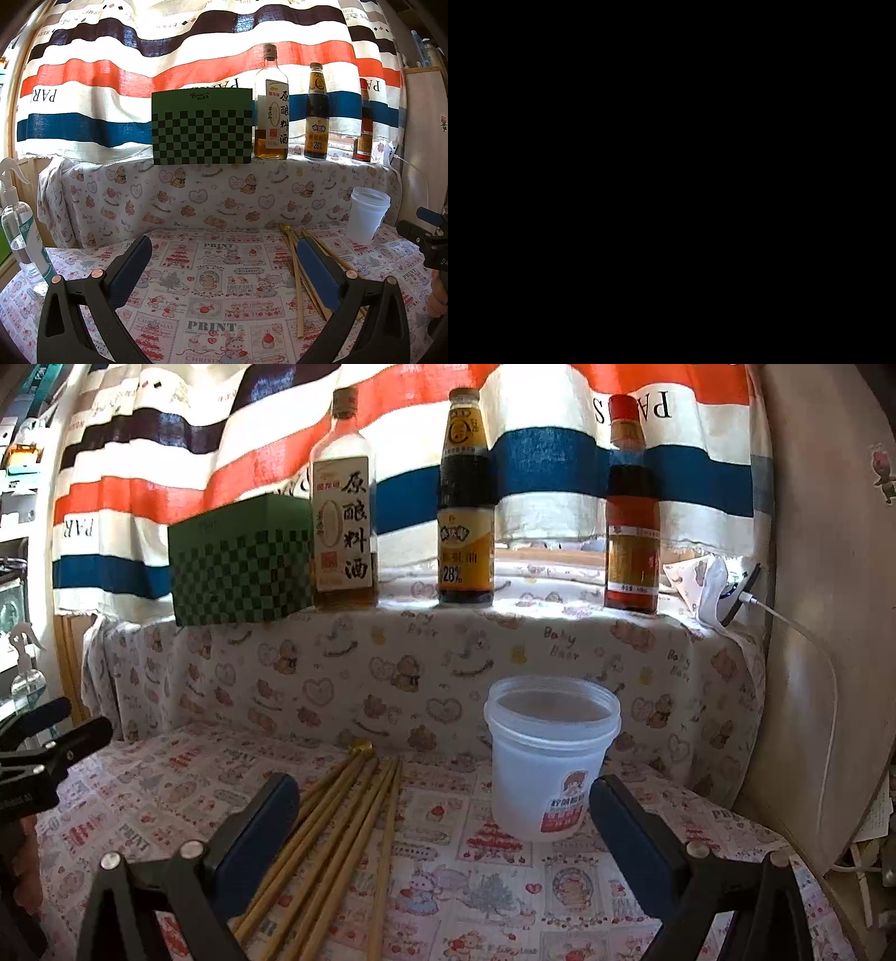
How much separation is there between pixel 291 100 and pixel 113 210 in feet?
1.577

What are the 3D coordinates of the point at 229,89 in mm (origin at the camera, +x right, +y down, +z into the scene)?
(11, -159, 249)

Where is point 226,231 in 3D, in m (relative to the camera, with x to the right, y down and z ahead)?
(0.007, 0.092, 0.348)

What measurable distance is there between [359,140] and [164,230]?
55.4cm

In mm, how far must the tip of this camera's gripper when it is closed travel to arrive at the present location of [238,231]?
228

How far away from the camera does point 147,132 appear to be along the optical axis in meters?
0.338

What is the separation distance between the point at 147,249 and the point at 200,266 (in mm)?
170

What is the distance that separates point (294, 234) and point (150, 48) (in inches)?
21.66

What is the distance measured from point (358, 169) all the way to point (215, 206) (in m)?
0.356

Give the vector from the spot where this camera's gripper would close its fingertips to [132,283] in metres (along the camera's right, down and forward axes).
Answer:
(-0.049, 0.017, -0.058)

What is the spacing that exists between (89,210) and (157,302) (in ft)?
0.999

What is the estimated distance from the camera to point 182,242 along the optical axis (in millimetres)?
307

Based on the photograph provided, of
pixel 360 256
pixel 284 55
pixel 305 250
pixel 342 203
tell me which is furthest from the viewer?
pixel 342 203

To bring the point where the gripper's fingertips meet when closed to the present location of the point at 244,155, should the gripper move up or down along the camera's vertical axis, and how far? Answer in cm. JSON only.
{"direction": "up", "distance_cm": 8.9}

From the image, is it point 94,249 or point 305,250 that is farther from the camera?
point 94,249

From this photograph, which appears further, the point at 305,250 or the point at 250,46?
the point at 250,46

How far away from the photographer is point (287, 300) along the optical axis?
173mm

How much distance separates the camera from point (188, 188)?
31.5 centimetres

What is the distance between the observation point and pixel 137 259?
3.25 inches

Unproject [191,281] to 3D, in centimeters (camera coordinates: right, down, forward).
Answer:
(-4.4, 13.1, 21.2)

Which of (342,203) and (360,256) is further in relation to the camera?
(342,203)

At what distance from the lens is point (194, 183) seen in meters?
0.313

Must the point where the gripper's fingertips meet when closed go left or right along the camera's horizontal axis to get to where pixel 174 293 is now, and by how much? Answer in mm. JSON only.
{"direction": "left", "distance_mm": 63}

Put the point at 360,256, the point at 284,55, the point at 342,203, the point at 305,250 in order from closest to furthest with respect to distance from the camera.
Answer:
1. the point at 305,250
2. the point at 360,256
3. the point at 284,55
4. the point at 342,203

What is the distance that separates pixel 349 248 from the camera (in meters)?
0.255

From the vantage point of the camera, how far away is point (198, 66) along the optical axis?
31.5 centimetres

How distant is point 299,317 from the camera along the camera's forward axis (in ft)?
0.470
